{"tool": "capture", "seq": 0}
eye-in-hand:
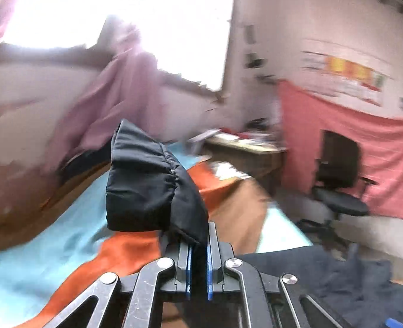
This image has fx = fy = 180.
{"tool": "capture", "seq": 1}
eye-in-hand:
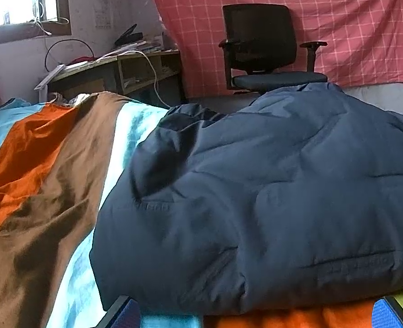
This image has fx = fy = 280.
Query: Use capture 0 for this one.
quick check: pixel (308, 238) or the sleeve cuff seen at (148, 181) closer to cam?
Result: The sleeve cuff seen at (148, 181) sits closer.
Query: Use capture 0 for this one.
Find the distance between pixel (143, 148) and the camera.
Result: Its depth is about 114 mm.
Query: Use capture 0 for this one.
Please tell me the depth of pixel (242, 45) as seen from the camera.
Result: Around 1266 mm.
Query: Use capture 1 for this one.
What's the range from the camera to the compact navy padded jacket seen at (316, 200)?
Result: 199 mm.
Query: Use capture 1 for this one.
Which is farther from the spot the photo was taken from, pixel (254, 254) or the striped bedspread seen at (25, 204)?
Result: That would be the striped bedspread seen at (25, 204).
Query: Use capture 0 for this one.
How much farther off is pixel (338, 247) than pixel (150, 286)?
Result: I'd say 1097 mm.
